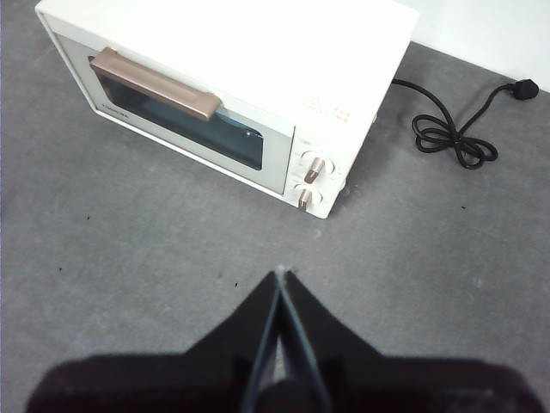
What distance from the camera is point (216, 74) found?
1.239 ft

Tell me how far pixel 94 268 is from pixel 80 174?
14.0cm

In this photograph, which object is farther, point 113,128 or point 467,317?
point 113,128

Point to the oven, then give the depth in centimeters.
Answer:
(233, 86), 37.3 centimeters

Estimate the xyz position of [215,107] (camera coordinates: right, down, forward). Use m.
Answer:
(-0.066, -0.097, 0.381)

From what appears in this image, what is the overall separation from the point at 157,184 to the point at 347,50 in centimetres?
31.2

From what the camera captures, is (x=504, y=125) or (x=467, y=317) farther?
(x=504, y=125)

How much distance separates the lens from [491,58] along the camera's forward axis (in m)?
0.672

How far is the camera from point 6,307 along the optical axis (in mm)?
466

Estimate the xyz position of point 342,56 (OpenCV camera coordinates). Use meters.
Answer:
(0.062, -0.154, 0.401)

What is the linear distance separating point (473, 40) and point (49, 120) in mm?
690

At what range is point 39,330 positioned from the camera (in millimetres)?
459

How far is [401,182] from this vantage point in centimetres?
58.4

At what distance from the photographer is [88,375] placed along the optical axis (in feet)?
0.174

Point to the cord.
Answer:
[455,138]

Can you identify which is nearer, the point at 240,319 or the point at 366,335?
the point at 240,319

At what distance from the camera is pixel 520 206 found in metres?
0.584

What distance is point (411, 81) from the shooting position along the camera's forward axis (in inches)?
26.38

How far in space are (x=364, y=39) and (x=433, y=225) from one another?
283 millimetres
